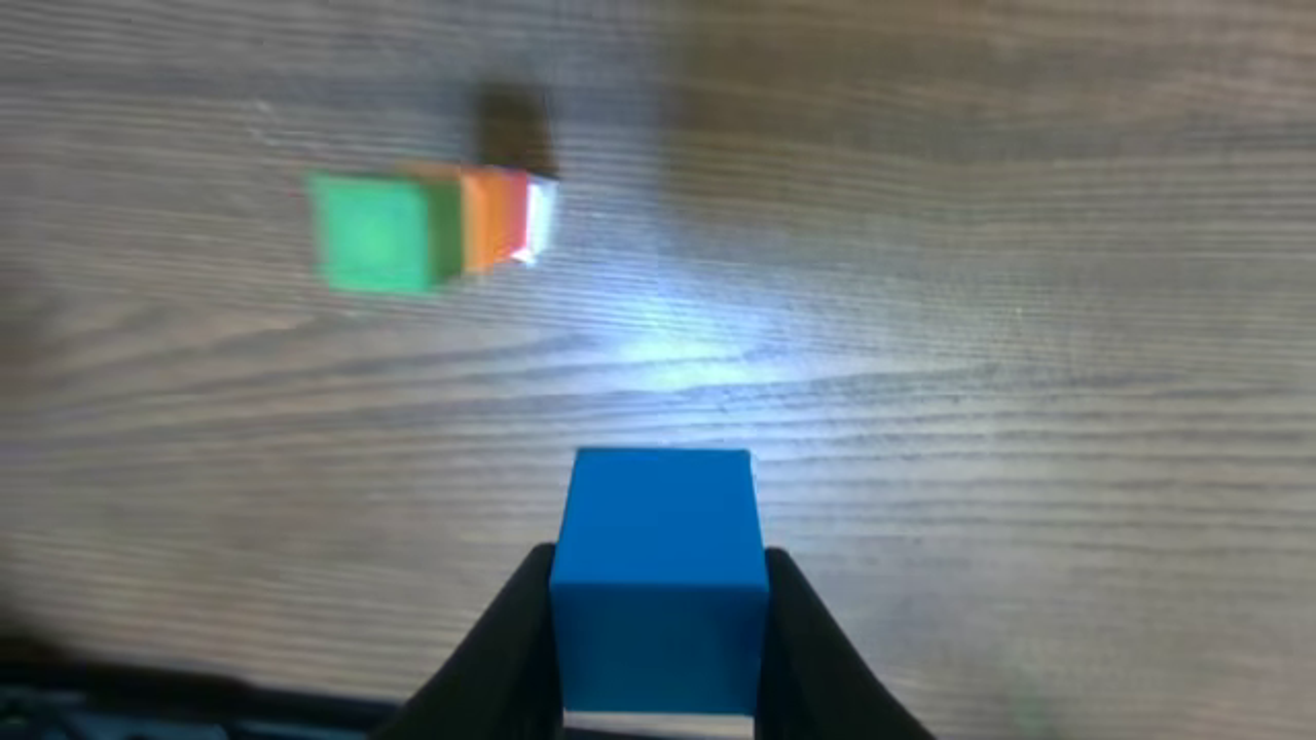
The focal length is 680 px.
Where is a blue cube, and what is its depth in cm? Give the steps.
Position in the image: (661, 568)
Endpoints: (550, 579), (765, 583)
Size in the image = √((765 - 550)² + (583 - 579)²) = 215 px
True size ≈ 2.5 cm
Distance = focal length × true size / size in the image = 680 × 2.5 / 215 = 7.9 cm
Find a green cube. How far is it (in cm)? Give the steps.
Position in the image: (385, 218)
Endpoints: (317, 234), (461, 234)
Size in the image = 461 - 317 = 144 px
True size ≈ 3.3 cm
Distance = focal length × true size / size in the image = 680 × 3.3 / 144 = 15.6 cm
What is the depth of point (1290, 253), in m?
0.234
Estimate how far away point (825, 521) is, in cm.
28.5
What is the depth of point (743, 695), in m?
0.065
